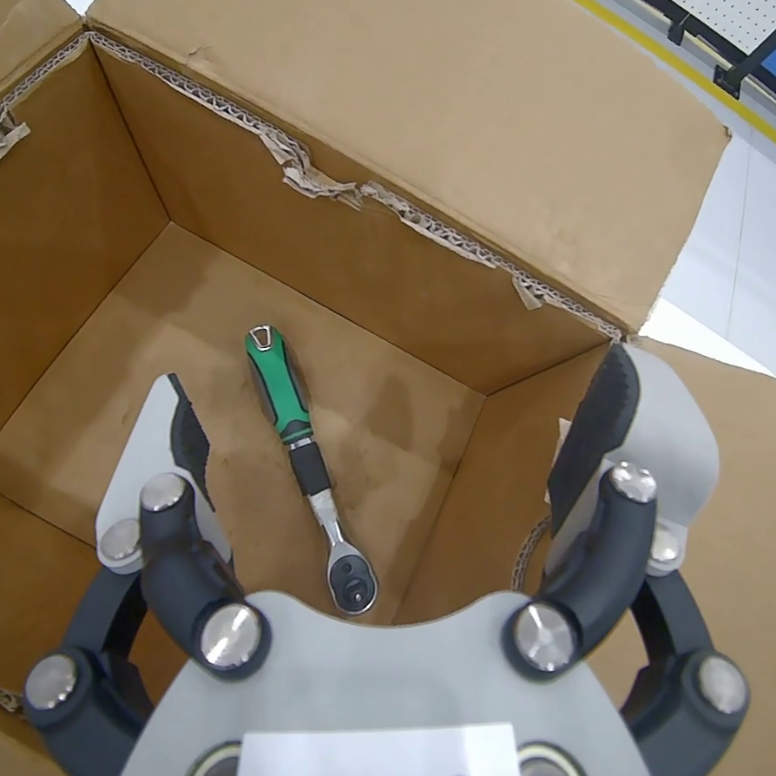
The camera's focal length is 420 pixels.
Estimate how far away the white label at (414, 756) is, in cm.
4.9
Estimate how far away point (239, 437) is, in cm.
29.0
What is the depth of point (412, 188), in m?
0.189
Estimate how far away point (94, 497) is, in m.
0.260
